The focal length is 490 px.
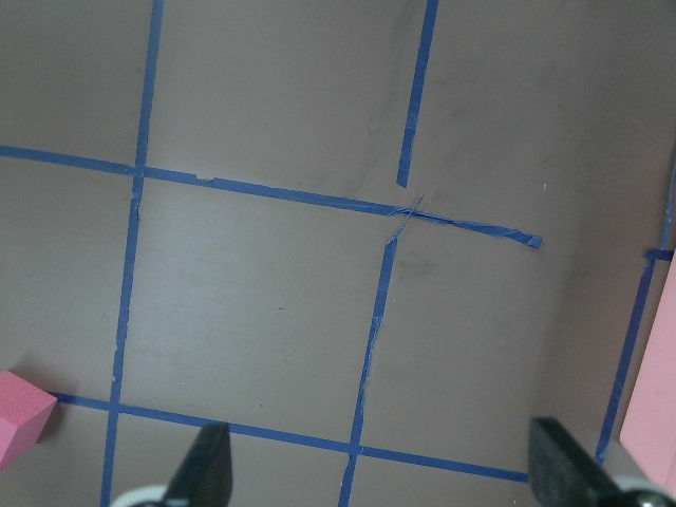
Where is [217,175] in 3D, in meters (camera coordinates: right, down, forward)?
(-0.113, -0.074, 0.454)

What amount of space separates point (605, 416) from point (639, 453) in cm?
4.3

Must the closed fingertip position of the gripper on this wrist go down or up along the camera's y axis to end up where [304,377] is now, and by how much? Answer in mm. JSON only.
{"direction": "down", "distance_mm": 61}

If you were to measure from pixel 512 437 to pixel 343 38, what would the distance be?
40.6 centimetres

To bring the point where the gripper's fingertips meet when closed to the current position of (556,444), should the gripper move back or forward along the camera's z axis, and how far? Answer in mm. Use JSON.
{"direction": "back", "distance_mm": 33}

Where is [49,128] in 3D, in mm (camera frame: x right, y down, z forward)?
(-271, -119, 456)

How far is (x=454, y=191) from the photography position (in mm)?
446

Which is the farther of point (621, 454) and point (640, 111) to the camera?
point (621, 454)

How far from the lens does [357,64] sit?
17.13 inches

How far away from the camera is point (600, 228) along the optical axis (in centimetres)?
44.4

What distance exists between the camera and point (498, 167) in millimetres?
441

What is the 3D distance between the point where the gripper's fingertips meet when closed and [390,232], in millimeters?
306

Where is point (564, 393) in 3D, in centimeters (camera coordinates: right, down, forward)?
(21.4, 13.1, 46.6)

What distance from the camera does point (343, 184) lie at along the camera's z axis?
450 millimetres

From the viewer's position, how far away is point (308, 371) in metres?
0.475

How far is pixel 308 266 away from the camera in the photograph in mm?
462

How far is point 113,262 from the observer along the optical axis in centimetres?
47.0

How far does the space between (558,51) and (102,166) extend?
1.388 ft

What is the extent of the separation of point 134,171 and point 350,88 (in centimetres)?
21.4

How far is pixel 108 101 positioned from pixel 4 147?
11.1cm

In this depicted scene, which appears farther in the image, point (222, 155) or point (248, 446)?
point (248, 446)

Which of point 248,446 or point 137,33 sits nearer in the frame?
point 137,33

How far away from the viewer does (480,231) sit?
1.475ft

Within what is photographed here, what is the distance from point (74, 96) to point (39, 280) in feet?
0.587

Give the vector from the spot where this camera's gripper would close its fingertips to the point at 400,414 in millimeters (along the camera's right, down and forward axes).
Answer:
(47, 97, 316)
